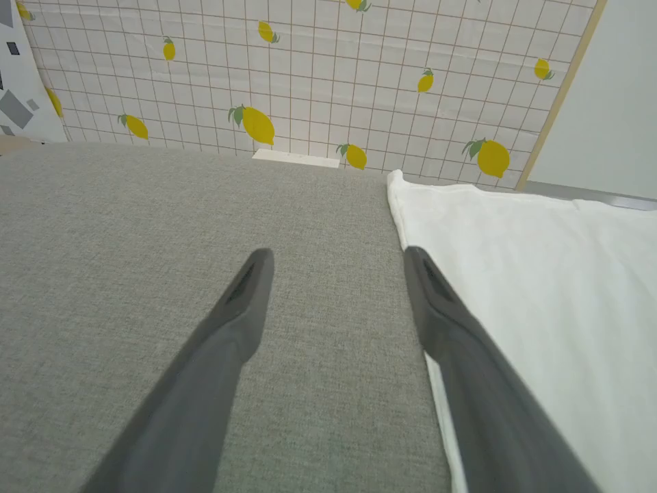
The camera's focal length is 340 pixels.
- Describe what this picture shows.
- Two dark gripper fingers reach over a grey fabric-like surface with a white cloth on the right and a lemon-patterned grid backdrop behind.
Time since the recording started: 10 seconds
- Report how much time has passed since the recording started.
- 10 seconds have passed since the recording started.
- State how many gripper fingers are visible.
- Two
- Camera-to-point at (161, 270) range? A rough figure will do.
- About 21 cm.
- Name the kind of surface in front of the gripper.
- A grey fabric-like surface
